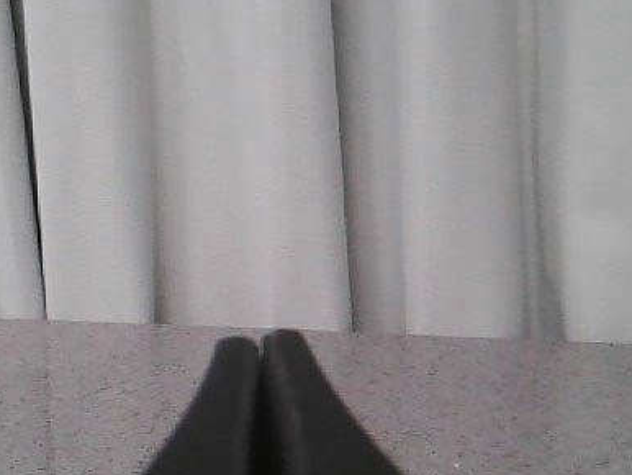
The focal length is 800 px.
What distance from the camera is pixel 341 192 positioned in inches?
25.77

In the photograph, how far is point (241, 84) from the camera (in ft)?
2.113

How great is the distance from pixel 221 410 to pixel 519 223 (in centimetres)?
59.0

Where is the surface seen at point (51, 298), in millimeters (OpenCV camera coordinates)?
(-228, 53, 684)

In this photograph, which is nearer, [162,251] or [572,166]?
[572,166]

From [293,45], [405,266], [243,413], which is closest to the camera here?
[243,413]

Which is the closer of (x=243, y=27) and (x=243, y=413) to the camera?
(x=243, y=413)

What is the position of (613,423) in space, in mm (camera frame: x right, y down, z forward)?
(181, 113, 519)

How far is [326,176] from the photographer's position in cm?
64.3

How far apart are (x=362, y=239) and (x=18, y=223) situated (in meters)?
0.293

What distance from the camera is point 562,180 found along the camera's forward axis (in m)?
0.646

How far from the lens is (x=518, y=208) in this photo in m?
0.652

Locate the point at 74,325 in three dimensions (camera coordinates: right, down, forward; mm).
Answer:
(-205, 74, 676)

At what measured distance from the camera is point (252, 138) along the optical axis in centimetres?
64.9

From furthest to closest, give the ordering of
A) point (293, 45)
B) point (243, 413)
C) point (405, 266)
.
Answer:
point (405, 266)
point (293, 45)
point (243, 413)

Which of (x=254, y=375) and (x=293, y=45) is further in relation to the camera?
(x=293, y=45)

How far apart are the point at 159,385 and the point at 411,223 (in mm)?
236

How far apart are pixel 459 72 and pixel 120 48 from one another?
0.889 ft

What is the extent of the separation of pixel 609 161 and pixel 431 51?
160 mm

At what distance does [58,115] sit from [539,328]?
43.1 centimetres

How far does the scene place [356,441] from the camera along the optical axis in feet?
0.282

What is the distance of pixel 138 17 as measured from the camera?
64.2cm

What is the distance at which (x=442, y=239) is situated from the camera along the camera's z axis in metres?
0.649
